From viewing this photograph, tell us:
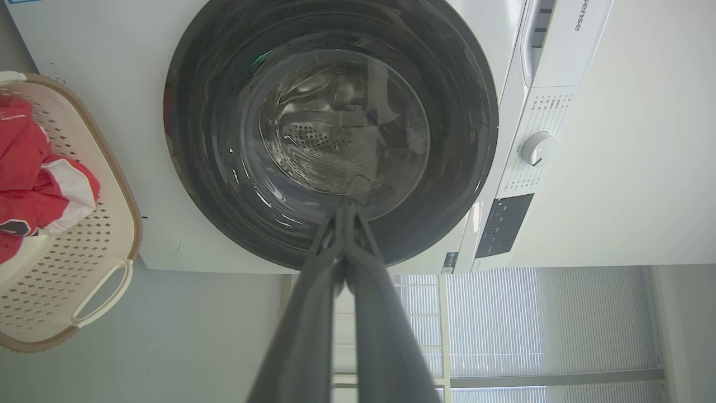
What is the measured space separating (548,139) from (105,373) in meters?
0.954

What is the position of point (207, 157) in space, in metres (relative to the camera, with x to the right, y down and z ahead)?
(-0.233, -0.055, 0.423)

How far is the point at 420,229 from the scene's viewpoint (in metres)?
0.485

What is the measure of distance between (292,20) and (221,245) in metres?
0.451

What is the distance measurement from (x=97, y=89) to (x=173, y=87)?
0.512 ft

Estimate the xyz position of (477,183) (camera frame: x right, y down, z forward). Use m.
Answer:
(0.190, -0.014, 0.428)

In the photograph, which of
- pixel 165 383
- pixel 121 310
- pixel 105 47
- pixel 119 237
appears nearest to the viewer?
pixel 105 47

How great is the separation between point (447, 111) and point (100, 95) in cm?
53.0

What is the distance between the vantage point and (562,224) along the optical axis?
573mm

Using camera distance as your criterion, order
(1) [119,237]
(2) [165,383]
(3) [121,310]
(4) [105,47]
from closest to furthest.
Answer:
(4) [105,47] < (1) [119,237] < (3) [121,310] < (2) [165,383]

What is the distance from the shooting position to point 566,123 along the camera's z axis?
1.445ft

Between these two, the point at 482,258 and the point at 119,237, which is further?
the point at 482,258

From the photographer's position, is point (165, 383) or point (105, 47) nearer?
point (105, 47)

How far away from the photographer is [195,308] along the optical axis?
85.5 cm

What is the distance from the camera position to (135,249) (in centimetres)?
44.1

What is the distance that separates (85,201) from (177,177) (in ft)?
0.434

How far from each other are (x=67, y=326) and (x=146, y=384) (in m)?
0.455

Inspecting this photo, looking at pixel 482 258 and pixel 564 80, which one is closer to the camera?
pixel 564 80

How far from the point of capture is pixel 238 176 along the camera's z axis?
17.93 inches

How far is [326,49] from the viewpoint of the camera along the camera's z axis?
0.382 m

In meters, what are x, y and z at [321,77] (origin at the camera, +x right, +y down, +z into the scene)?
(-0.054, -0.178, 0.424)

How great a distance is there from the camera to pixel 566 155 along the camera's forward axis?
0.476m

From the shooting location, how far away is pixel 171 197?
50.9cm
